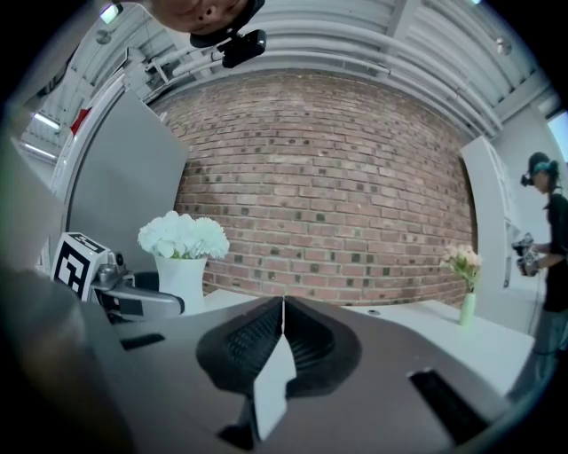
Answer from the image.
### What's the z-distance of the spot at (311, 135) from the camera?
a) 0.38 metres b) 0.67 metres
b) 0.67 metres

### Looking at this photo, what's the depth of the spot at (383, 131)?
a) 0.34 metres b) 0.65 metres
b) 0.65 metres

### Tell me the distance from the viewpoint to the spot at (309, 293).
a) 0.57 metres b) 0.34 metres
a) 0.57 metres

### Give an estimate of the distance between the spot at (215, 166) and the spot at (383, 131).
a) 1.09 metres b) 1.58 metres
a) 1.09 metres

### Tell me how far into the scene the spot at (242, 241) sits, measured from the camera.
a) 0.42 metres b) 0.28 metres c) 0.62 metres
c) 0.62 metres

### The spot at (245, 249) is less than 0.3 metres from camera, true?
a) No b) Yes
a) No

### i need the depth for the spot at (215, 166)
a) 0.09 metres b) 0.35 metres c) 0.18 metres d) 0.68 metres
d) 0.68 metres

